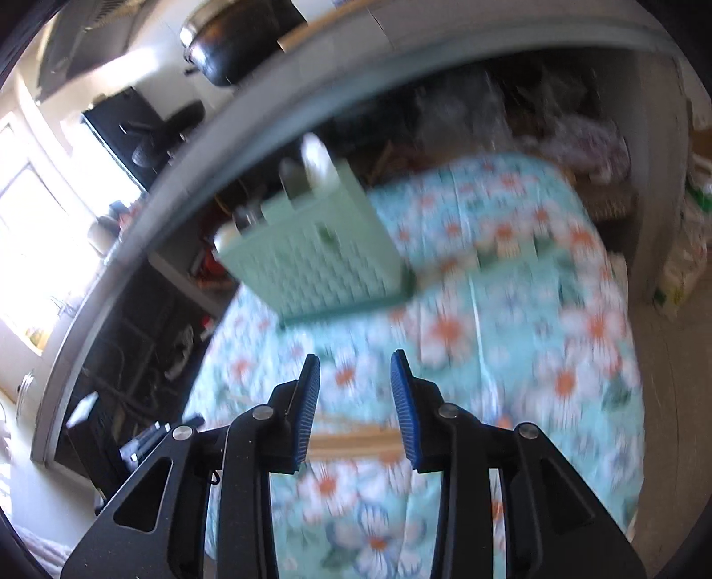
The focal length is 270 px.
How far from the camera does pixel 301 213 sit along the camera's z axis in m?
0.220

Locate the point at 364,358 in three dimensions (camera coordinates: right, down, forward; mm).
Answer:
(10, 60, 250)

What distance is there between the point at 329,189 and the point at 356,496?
242mm

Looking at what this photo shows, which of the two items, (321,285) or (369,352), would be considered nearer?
(369,352)

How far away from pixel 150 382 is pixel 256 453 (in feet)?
4.984

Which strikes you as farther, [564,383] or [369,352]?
[369,352]

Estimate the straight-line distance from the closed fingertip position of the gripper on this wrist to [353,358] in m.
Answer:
0.130

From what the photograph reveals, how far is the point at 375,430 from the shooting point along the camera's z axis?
203 mm

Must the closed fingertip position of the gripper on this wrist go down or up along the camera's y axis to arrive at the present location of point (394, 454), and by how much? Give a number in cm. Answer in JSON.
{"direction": "down", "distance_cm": 8.7}

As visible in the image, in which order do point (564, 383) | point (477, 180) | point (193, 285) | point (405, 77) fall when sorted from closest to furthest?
point (564, 383) → point (405, 77) → point (477, 180) → point (193, 285)

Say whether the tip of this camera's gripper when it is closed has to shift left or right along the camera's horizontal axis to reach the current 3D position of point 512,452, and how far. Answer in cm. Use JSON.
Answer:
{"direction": "right", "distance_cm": 4.7}

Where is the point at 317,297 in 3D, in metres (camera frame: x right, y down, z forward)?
(-0.040, 0.004, 0.305)

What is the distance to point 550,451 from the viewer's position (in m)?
0.054

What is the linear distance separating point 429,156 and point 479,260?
13.83 inches

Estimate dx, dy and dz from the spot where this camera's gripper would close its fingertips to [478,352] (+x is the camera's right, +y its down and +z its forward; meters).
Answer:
(0.101, 0.011, 0.075)

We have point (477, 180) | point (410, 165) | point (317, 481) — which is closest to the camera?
point (317, 481)

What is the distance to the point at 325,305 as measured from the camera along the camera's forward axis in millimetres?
313

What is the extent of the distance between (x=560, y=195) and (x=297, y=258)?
320 mm

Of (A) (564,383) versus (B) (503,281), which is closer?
(A) (564,383)

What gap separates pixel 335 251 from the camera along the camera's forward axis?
0.247 meters

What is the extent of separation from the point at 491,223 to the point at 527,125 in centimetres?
43.1

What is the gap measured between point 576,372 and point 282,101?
437mm

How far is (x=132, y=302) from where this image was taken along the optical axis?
3.541 feet

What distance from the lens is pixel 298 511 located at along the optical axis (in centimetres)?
18.1

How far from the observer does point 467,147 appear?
449 millimetres

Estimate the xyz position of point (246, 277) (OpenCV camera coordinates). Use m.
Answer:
(-0.126, -0.020, 0.309)

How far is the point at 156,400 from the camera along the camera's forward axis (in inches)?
43.35
